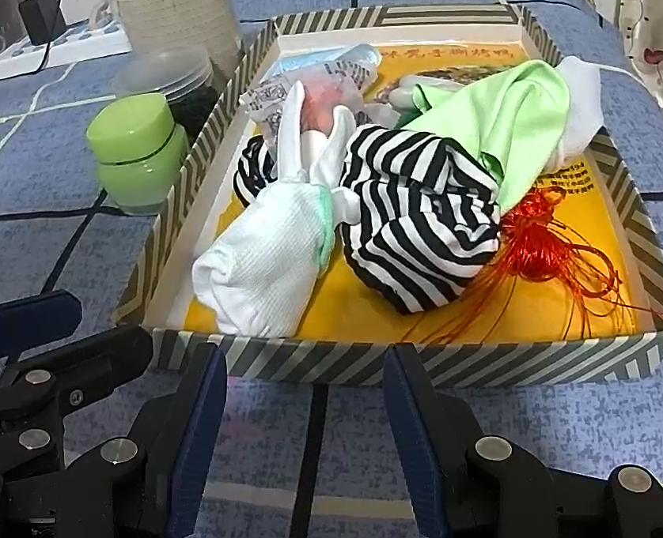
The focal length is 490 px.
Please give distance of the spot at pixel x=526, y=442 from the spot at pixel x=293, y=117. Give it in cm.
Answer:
16.8
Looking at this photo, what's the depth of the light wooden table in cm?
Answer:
Can't see any light wooden table
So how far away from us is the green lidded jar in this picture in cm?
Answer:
24.8
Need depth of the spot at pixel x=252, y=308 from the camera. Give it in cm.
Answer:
18.2
